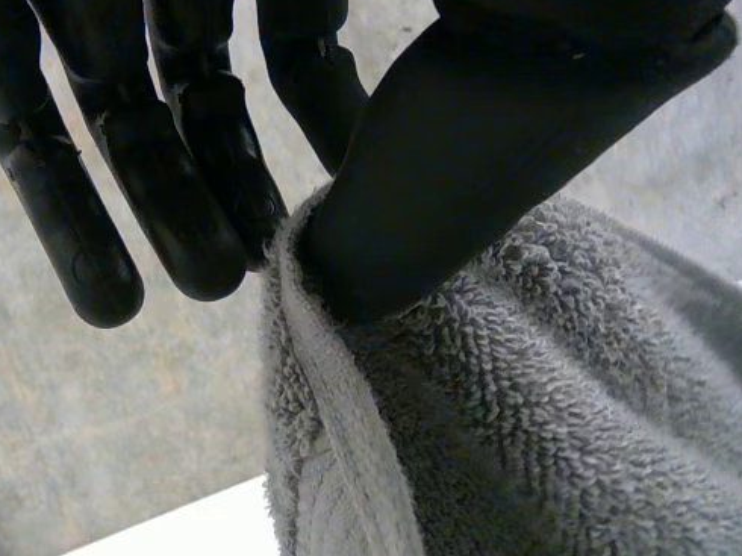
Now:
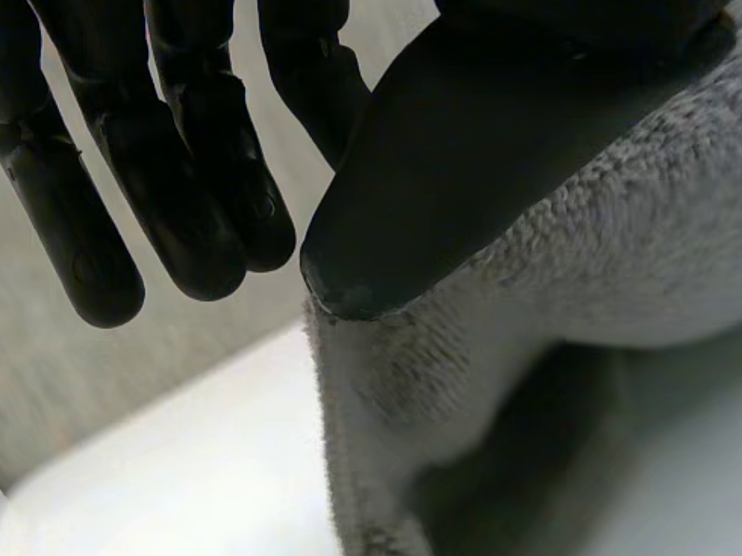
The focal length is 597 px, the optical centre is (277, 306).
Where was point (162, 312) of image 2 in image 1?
[199, 413]
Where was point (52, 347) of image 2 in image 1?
[80, 436]
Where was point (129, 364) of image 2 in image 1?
[157, 464]
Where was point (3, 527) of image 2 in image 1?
out of view
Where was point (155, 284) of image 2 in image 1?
[196, 385]
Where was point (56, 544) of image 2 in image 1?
out of view
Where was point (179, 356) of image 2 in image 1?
[210, 463]
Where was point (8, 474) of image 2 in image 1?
out of view
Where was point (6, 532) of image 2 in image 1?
out of view
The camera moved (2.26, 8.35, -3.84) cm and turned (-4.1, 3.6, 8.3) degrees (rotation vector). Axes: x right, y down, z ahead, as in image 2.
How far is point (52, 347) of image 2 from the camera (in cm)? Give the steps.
Same point in image 1: (80, 436)
Lens distortion: small
Without the rotation = (80, 436) rotated by (4.1, -3.6, -8.3) degrees = (59, 424)
Parallax in y = 424 - 347 = 77 px
Pixels from centre = 424 - 306 = 118 px
Depth = (focal length · move down - pixels from centre · move ahead) / parallax = (597 · 8.35 - 118 · (-3.84)) / 77 = (4984.95 - (-453.12)) / 77 = 5438.07 / 77 = 70.6 cm
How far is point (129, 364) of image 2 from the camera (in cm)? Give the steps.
Same point in image 1: (157, 464)
Lens distortion: small
Without the rotation = (157, 464) rotated by (4.1, -3.6, -8.3) degrees = (141, 439)
Parallax in y = 439 - 364 = 75 px
Pixels from centre = 439 - 306 = 133 px
Depth = (focal length · move down - pixels from centre · move ahead) / parallax = (597 · 8.35 - 133 · (-3.84)) / 75 = (4984.95 - (-510.72)) / 75 = 5495.67 / 75 = 73.3 cm
